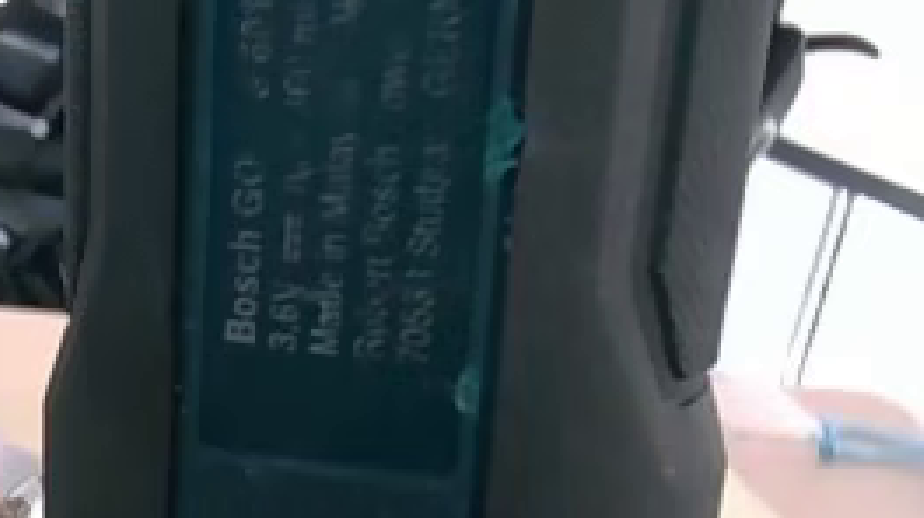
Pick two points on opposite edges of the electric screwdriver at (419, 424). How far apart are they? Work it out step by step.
Real size ≈ 3.5 cm
Edges: (51, 413), (719, 434)
Size in the image = √((719 − 51)² + (434 − 413)²) = 668 px
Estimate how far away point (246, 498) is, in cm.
6.8
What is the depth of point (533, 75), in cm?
6.1
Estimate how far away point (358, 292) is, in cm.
6.4
